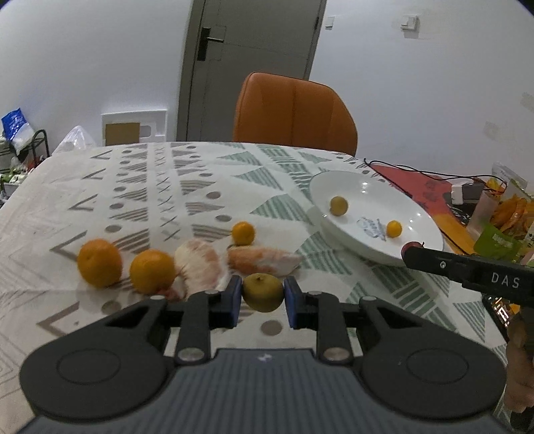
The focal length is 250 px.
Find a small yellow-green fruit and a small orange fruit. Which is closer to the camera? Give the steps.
Small yellow-green fruit: pixel (263, 291), depth ≈ 12.7 cm
Small orange fruit: pixel (243, 233), depth ≈ 24.8 cm
Compare the depths: 12.7 < 24.8
Closer: small yellow-green fruit
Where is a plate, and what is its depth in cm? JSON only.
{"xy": [374, 194], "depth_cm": 37.3}
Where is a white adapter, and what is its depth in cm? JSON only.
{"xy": [457, 193], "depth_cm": 50.9}
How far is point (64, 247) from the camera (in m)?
0.188
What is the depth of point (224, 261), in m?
0.211
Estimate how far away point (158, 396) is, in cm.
4.1
